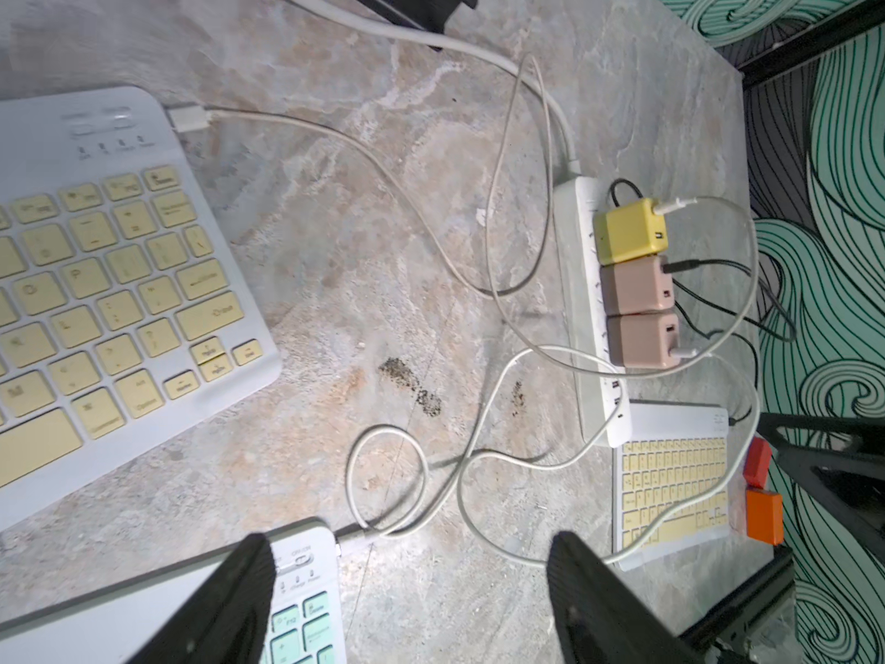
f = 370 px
If the yellow charger is dragged toward the white plug, which side of the yellow charger leads, right or left? Left
When shrinking the frame from the right edge only, which survives the crop longest, the yellow charger or the white plug? The white plug
